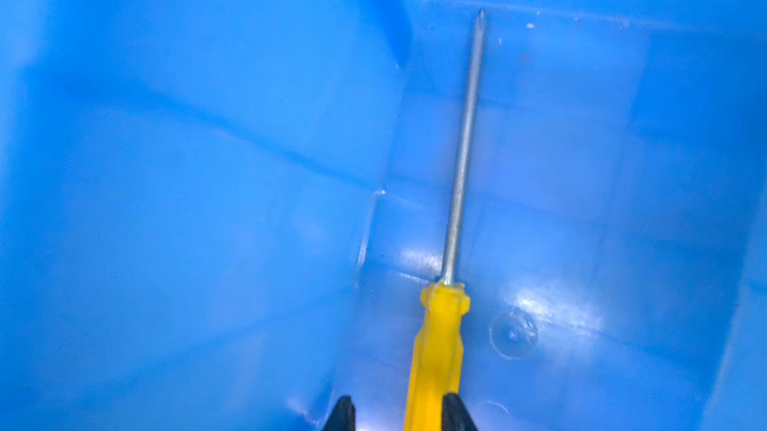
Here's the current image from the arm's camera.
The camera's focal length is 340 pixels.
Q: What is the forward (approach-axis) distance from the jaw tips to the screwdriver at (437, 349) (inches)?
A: About 0.9 in.
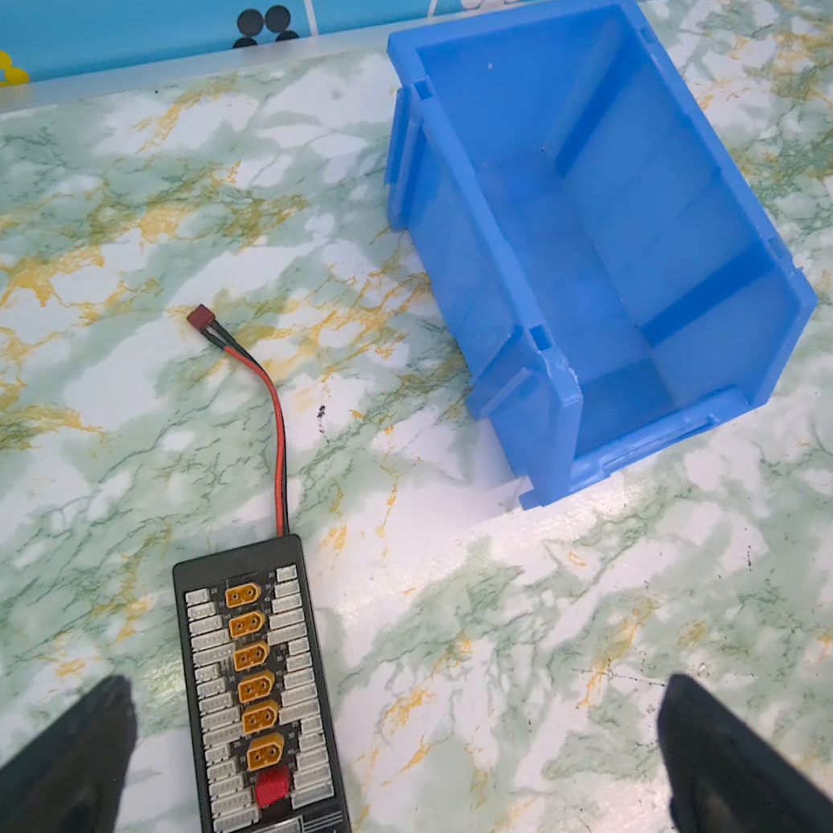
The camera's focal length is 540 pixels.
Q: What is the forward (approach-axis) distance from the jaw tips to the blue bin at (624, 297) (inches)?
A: About 12.1 in.
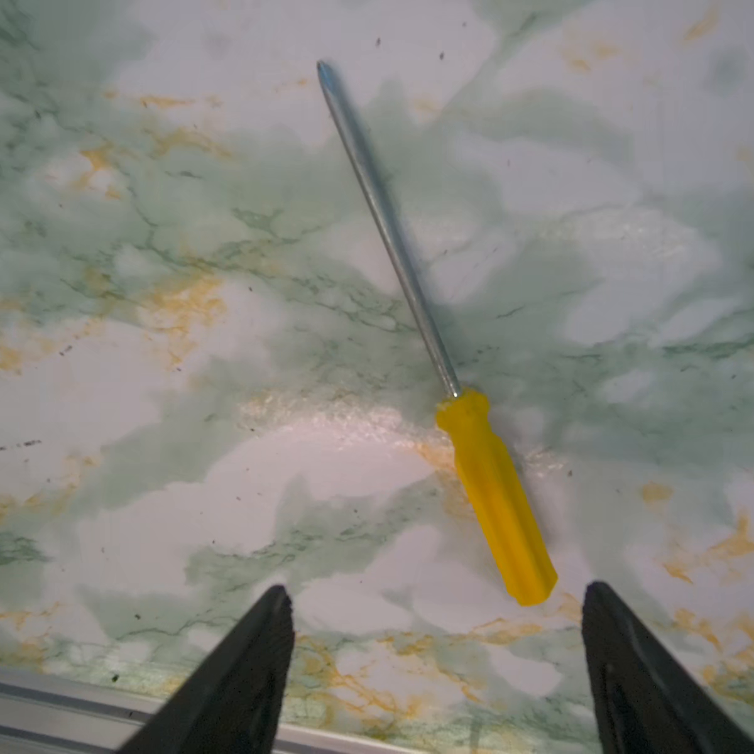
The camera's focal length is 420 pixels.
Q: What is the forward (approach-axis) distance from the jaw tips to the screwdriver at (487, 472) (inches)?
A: About 1.6 in.
